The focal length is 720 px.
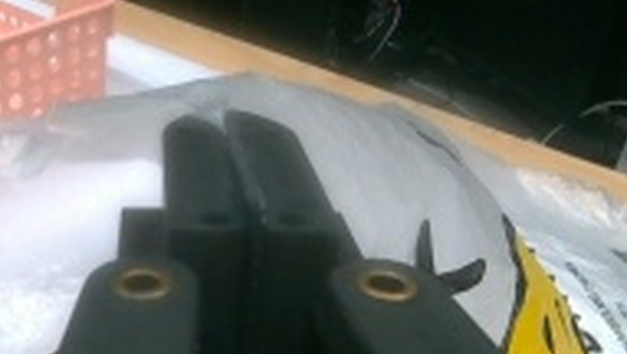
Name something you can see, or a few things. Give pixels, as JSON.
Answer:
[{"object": "bag", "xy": [392, 185]}]

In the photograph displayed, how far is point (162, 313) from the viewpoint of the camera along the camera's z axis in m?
0.07

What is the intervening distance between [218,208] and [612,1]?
1817 millimetres

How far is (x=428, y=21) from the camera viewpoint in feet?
6.88

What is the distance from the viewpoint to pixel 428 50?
83.22 inches

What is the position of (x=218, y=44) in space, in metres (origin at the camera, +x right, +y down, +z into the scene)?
(-0.084, -0.117, 0.619)

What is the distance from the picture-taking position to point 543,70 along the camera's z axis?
189.8cm

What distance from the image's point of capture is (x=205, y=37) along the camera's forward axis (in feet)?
2.05

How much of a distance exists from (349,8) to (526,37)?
446mm

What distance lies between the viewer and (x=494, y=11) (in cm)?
195.8

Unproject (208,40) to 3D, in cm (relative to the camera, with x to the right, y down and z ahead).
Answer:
(-9.3, -12.0, 62.1)

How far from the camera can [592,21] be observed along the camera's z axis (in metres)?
1.78

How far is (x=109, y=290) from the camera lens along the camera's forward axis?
0.07 meters
